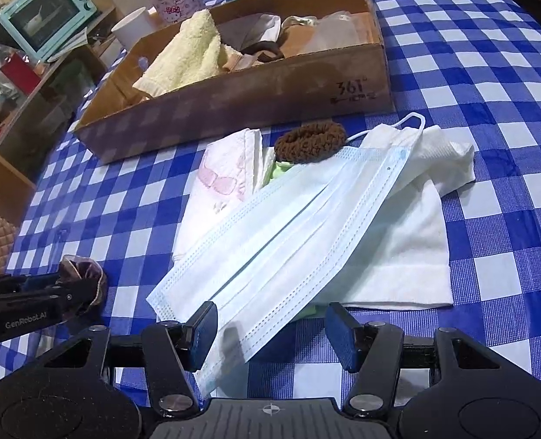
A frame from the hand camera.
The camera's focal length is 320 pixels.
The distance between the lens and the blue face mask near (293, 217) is 20.5cm.
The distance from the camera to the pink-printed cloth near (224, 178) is 24.1cm.
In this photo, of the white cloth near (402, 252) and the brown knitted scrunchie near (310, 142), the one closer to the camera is the white cloth.
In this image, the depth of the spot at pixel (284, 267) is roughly 18.2cm.
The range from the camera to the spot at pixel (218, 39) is 32.1cm.
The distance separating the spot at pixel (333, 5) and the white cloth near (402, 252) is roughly 34.2cm.
